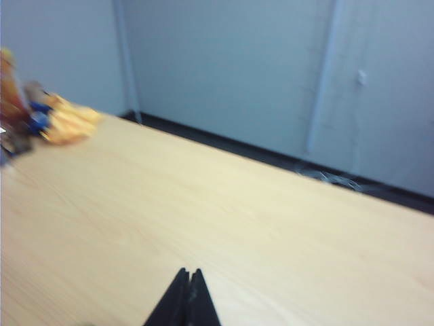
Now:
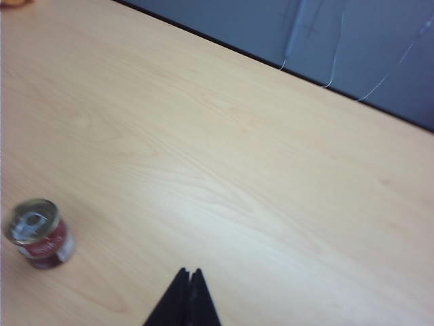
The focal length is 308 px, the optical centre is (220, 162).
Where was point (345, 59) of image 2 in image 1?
[366, 149]
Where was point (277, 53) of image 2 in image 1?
[298, 148]
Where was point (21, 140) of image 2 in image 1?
[71, 263]
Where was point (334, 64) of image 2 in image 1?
[356, 154]
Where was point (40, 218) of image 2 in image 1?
out of view
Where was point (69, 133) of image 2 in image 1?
[112, 254]
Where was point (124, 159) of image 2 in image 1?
[161, 277]
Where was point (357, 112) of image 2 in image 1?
[381, 212]
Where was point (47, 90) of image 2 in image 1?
[95, 214]
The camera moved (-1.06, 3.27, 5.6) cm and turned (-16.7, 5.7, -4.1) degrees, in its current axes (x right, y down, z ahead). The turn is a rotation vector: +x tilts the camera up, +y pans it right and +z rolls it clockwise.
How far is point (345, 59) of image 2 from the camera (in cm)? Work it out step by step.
Same point in image 1: (366, 149)
Lens distortion: small
Without the rotation = (366, 149) rotated by (16.7, -5.7, 4.1) degrees = (340, 68)
Parallax in y = 68 - 59 = 9 px, too small to triangulate
Depth ≈ 200.2 cm
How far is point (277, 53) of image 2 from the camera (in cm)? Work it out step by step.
Same point in image 1: (298, 148)
Lens distortion: small
Without the rotation = (298, 148) rotated by (16.7, -5.7, 4.1) degrees = (273, 60)
Parallax in y = 60 - 53 = 7 px, too small to triangulate
Depth ≈ 223.5 cm
